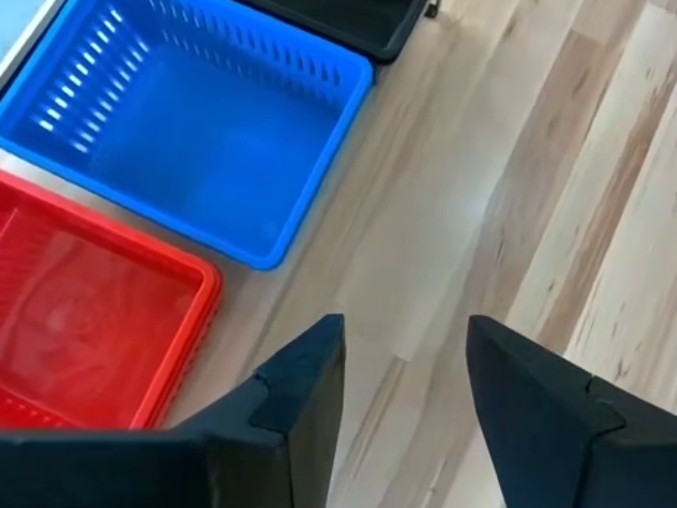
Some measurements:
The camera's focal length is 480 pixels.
3D dist the spot at pixel (87, 265) to the spot at pixel (597, 54)	387 mm.
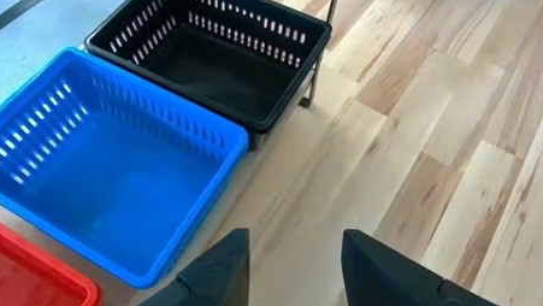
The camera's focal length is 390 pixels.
3D dist the spot at pixel (455, 206) to the spot at pixel (448, 127)	88 mm.
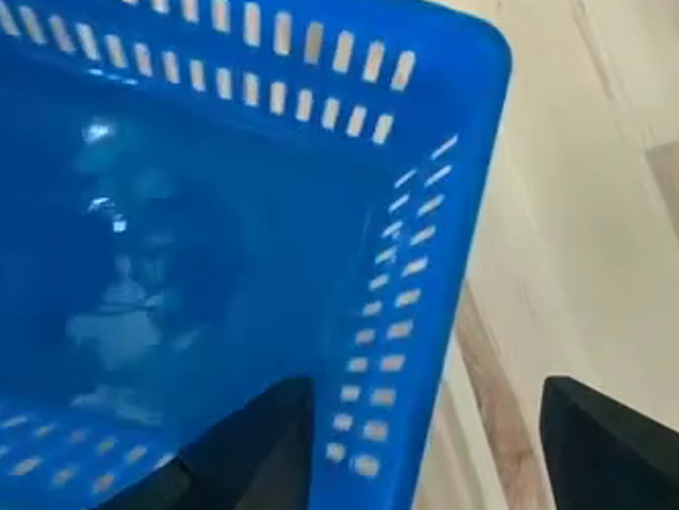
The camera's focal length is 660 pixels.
3D dist the spot at pixel (555, 415) to the spot at pixel (190, 198)	191 mm.
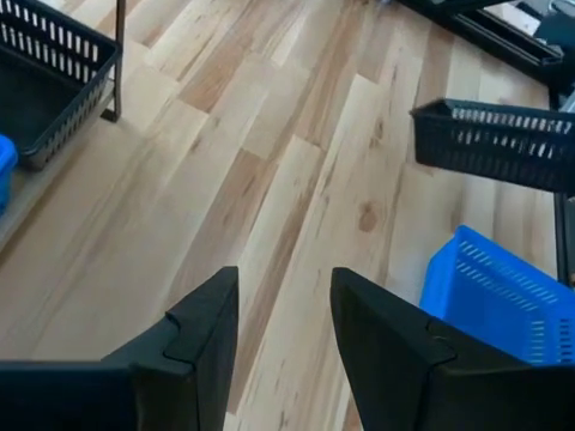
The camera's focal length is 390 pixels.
3D dist the spot at pixel (407, 319) to the spot at pixel (53, 54)	345 mm.
